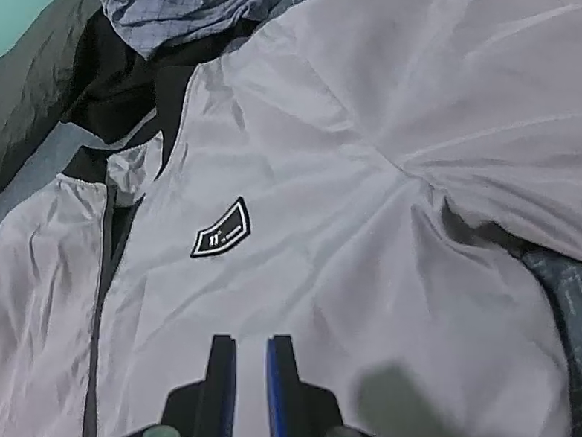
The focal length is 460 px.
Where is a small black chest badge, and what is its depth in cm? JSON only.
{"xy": [223, 228], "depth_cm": 27.6}
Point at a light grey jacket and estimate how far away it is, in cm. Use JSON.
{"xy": [325, 196], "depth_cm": 21.7}
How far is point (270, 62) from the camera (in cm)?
29.0
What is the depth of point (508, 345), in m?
0.12
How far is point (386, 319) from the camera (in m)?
0.15
